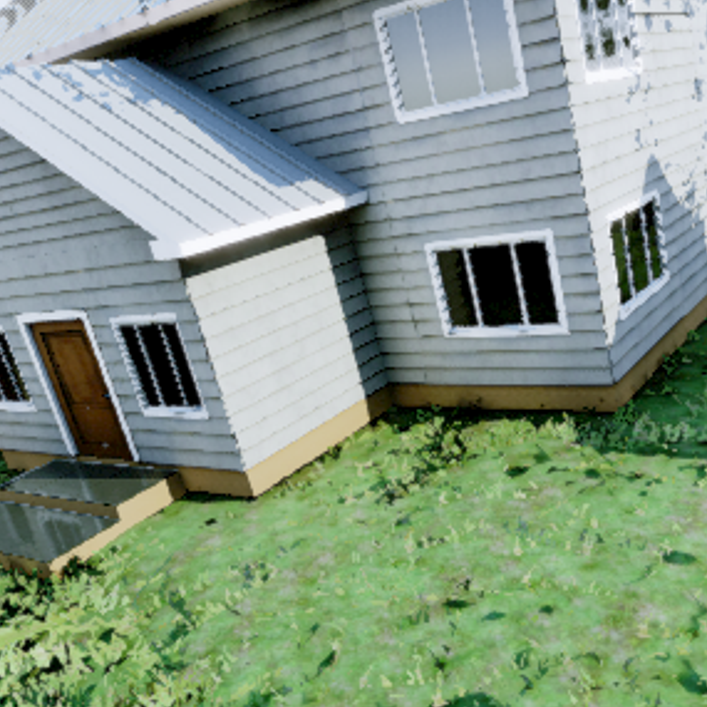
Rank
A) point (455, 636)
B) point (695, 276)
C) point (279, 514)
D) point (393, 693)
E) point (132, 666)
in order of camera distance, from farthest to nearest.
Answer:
point (695, 276)
point (279, 514)
point (132, 666)
point (455, 636)
point (393, 693)

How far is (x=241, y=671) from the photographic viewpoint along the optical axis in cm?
707

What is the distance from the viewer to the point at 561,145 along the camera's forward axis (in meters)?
9.30

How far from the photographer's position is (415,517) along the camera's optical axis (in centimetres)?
887

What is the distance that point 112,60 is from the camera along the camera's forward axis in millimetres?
13850

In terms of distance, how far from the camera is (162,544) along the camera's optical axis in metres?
9.98

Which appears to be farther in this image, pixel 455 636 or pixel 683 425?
pixel 683 425

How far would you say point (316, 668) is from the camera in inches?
266

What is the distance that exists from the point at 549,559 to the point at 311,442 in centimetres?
470

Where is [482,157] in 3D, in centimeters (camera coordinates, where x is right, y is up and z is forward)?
(170, 249, 1006)

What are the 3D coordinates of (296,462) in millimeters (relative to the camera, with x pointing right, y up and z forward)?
(-684, -1493, 11045)

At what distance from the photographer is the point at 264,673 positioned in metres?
6.92

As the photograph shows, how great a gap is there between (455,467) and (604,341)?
2499 mm

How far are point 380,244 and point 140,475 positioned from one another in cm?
463

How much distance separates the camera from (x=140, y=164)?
34.0 feet

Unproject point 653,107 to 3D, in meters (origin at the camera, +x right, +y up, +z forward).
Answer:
(4.41, 3.59, 11.11)

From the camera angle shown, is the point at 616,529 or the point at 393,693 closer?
the point at 393,693

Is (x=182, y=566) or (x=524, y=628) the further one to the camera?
(x=182, y=566)

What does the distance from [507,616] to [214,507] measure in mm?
5098

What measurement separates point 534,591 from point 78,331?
7615 millimetres

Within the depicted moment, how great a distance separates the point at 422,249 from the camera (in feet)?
36.6

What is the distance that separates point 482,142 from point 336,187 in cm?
223

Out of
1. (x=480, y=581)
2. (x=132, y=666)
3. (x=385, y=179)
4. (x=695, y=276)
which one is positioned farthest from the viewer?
(x=695, y=276)
